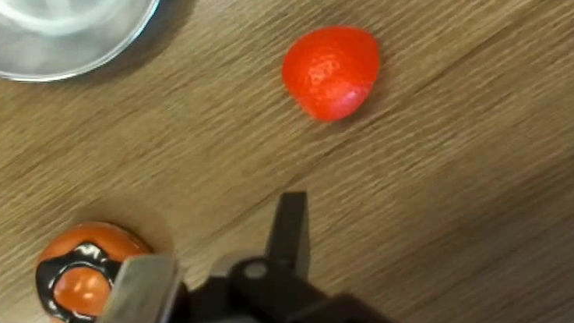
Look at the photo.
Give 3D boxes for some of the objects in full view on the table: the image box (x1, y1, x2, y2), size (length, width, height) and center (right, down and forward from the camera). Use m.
1. red toy strawberry: [282, 27, 380, 122]; [0.043, 0.041, 0.034]; [0.021, -0.042, 0.270] m

